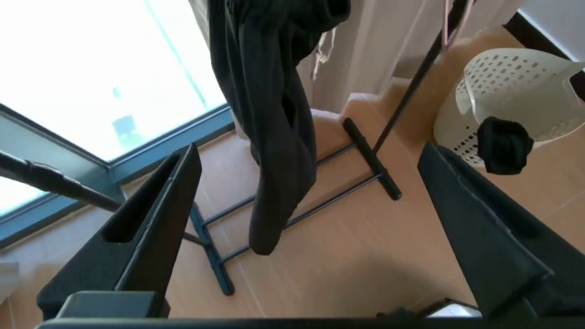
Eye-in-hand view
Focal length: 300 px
- pixel (494,78) distance from viewpoint: 119.7cm
- distance pixel (90,175) to pixel (408,189): 122.7cm
- straight-line distance pixel (124,269) to pixel (97,143): 121.4cm
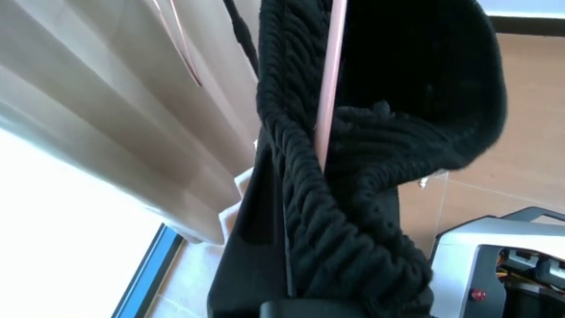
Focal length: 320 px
- pixel (186,41) distance from viewpoint: 93.0cm
- distance pixel (166,90) to pixel (173,303): 87.9cm
- straight-line distance pixel (204,79) to pixel (78,243): 68.7cm
